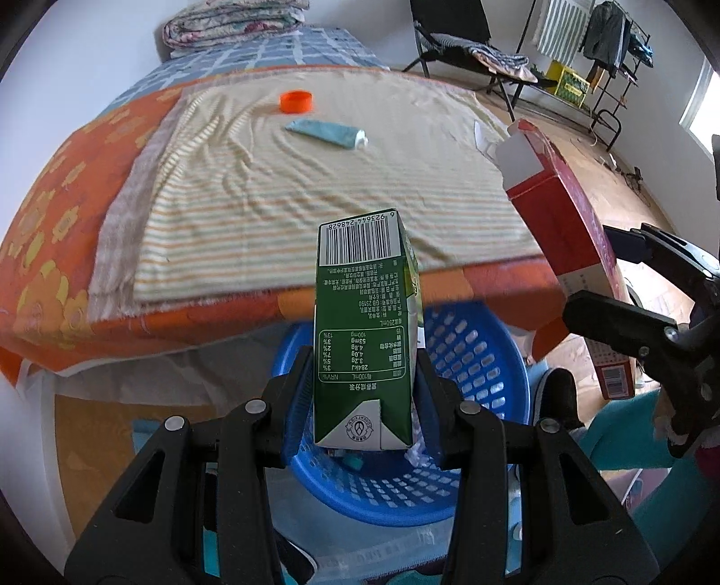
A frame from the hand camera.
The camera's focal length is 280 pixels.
farther from lens, the spot at pixel (207, 241) or the spot at pixel (347, 169): the spot at pixel (347, 169)
foreground pick, the spot at pixel (377, 489) vs the spot at pixel (178, 279): the spot at pixel (178, 279)
depth reading for the spot at pixel (384, 331): 0.106 meters
camera-to-spot at pixel (146, 245) distance: 0.188 meters
the spot at pixel (318, 516) camera distance: 0.325 meters
